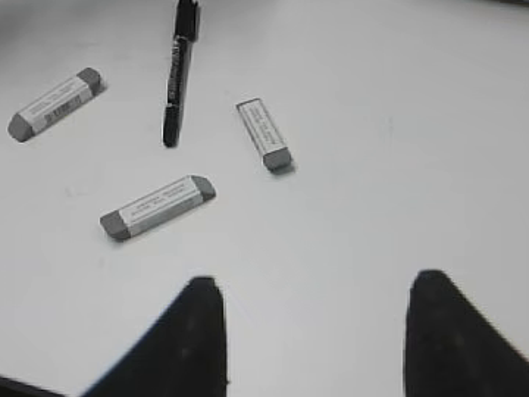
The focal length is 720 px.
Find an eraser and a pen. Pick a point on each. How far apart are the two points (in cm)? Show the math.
Eraser: pixel (191, 193), depth ≈ 39.3 cm
Pen: pixel (187, 11), depth ≈ 48.8 cm
Gap in the image plane ≈ 12.3 cm
Depth gap = 48.8 - 39.3 = 9.5 cm
Straight-line distance = sqrt(gap in the image plane^2 + depth gap^2) = sqrt(12.3^2 + 9.5^2) = 15.5 cm
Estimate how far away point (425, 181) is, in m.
0.407
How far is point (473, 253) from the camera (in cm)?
37.8
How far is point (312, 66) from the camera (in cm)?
46.6
